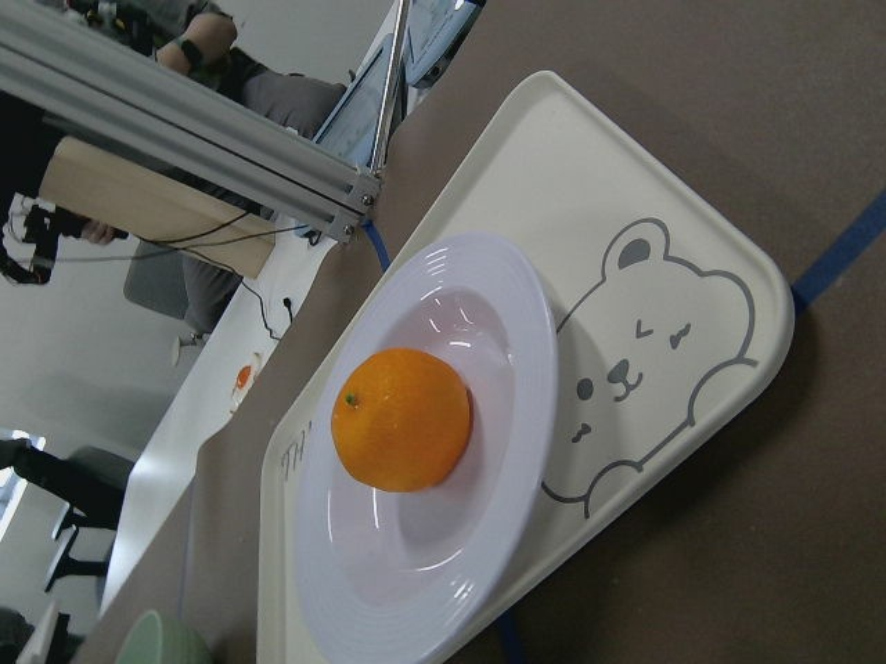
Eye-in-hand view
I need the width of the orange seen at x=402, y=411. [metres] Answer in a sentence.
The orange seen at x=402, y=411 is roughly 0.070 m across.
